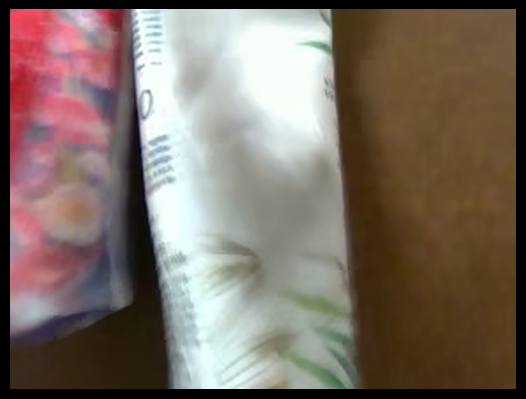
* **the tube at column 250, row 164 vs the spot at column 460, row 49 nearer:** the tube at column 250, row 164
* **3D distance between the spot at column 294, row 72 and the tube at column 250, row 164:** 1.0 in
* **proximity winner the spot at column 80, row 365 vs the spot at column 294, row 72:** the spot at column 294, row 72
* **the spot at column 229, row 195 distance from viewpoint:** 4.7 in
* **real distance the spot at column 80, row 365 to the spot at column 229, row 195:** 3.3 in
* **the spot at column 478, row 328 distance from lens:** 5.8 in
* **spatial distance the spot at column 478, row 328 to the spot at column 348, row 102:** 2.8 in
